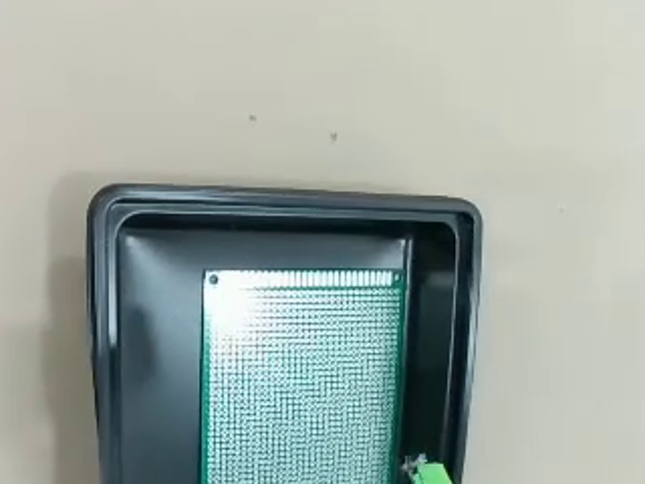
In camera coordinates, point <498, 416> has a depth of 311 mm.
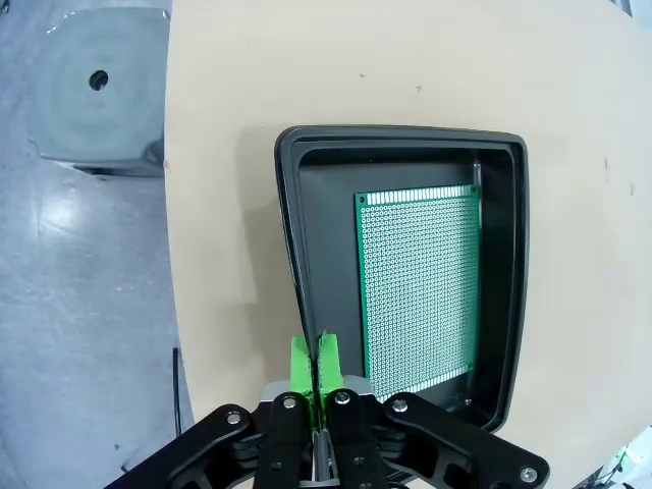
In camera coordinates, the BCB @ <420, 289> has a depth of 183 mm.
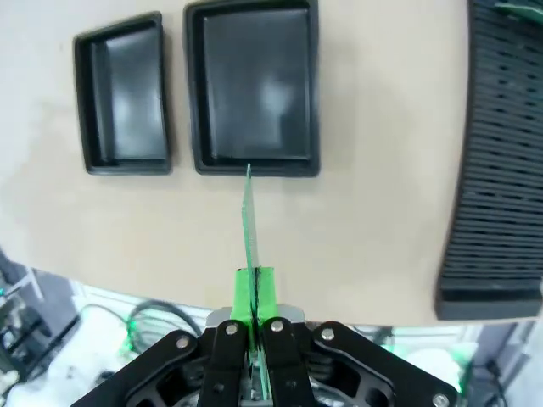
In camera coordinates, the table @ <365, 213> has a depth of 347 mm.
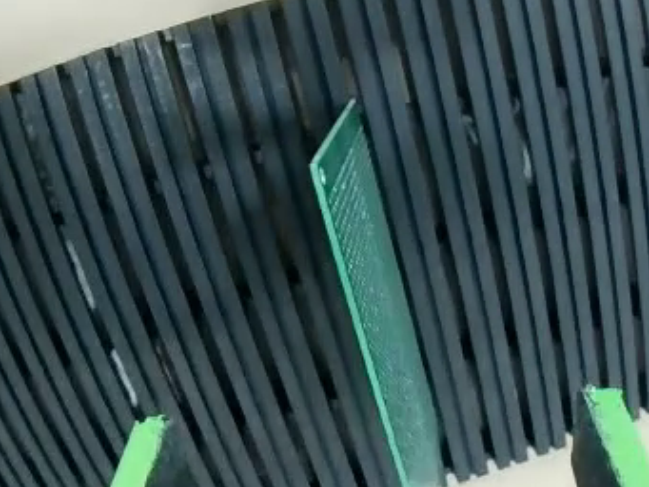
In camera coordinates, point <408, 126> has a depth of 198 mm.
